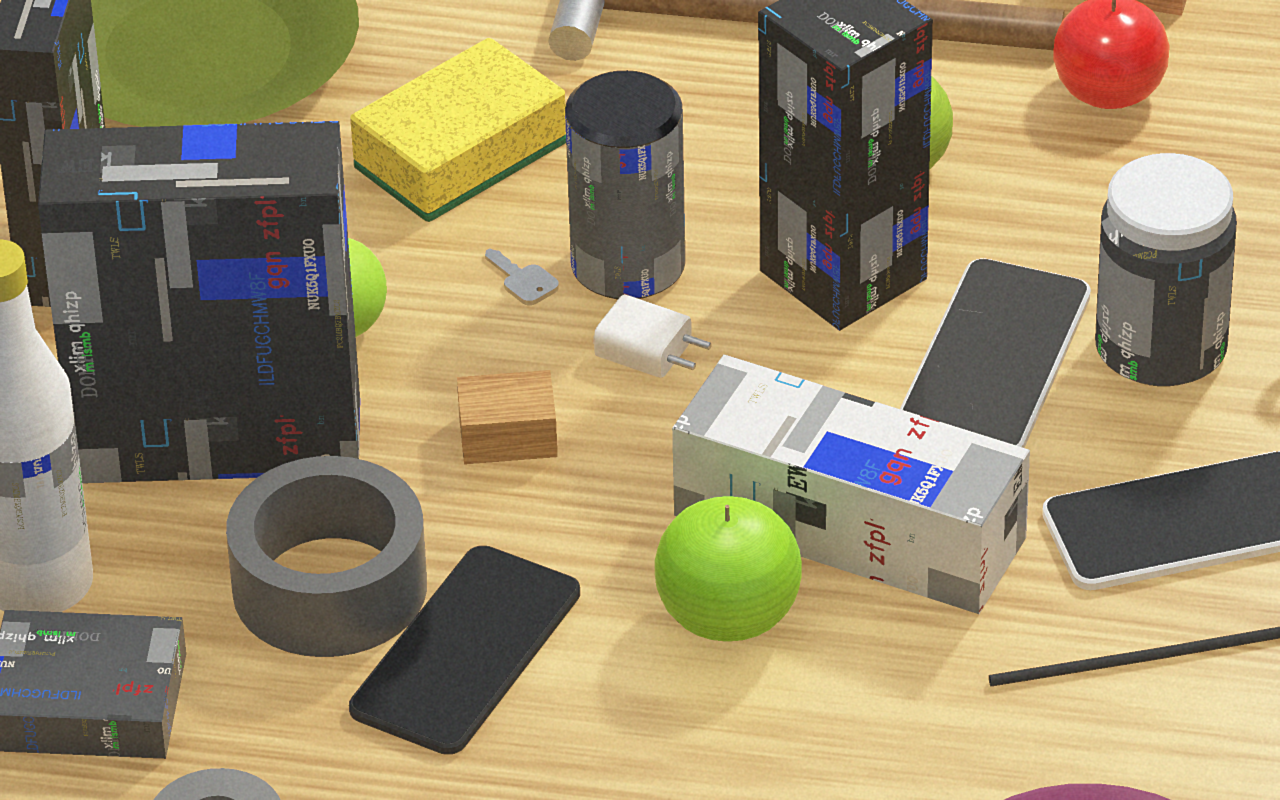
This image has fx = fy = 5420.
The box at (858, 480) from the charger at (645, 337), distance? Use a full sentence. -> The segment joining the box at (858, 480) and the charger at (645, 337) has a length of 0.21 m.
Guess how far the phone at (998, 349) is from the lens. Use a full sentence. -> Seen from the camera, the phone at (998, 349) lies at a depth of 3.05 m.
How far away from the viewer does the box at (858, 480) sit? Answer in a sentence. -> The distance between the camera and the box at (858, 480) comes out to 2.88 m.
Please report the distance between the lens and the surface at (946, 375). Use a full sentence. -> From where the picture was taken, the surface at (946, 375) is about 3.03 m away.
Find the depth of the charger at (645, 337). Use a full sentence. -> Measured from the camera, the charger at (645, 337) is 3.04 m away.
